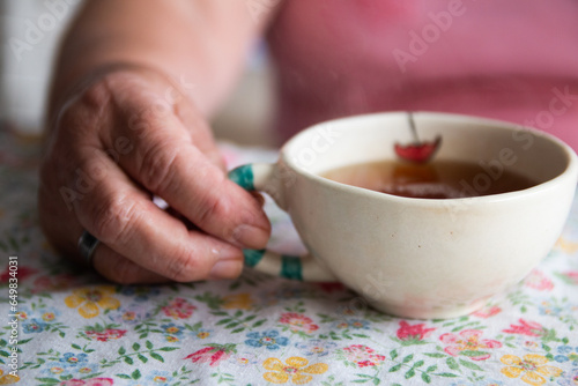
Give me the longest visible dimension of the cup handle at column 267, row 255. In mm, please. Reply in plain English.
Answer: Physically, the cup handle at column 267, row 255 is about 55 mm in length.
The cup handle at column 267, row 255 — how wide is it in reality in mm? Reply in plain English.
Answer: To grasp the cup handle at column 267, row 255, the gripper must open about 26 mm.
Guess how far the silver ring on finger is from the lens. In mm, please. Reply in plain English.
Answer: In camera coordinates, the silver ring on finger has a depth of 399 mm.
